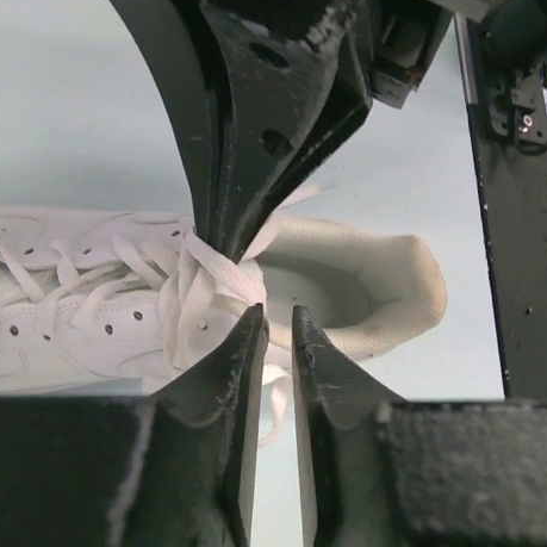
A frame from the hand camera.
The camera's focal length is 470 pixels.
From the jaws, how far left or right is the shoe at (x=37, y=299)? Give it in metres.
left by 0.097 metres

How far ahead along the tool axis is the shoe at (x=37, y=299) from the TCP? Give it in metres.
approximately 0.027 metres

